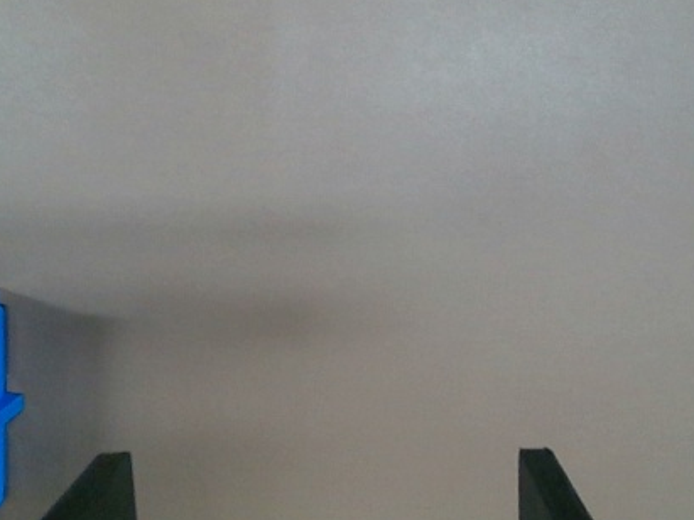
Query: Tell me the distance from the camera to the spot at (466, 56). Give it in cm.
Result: 62.7
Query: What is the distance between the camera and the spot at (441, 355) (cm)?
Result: 69.0
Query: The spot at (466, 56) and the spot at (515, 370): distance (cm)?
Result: 32.7
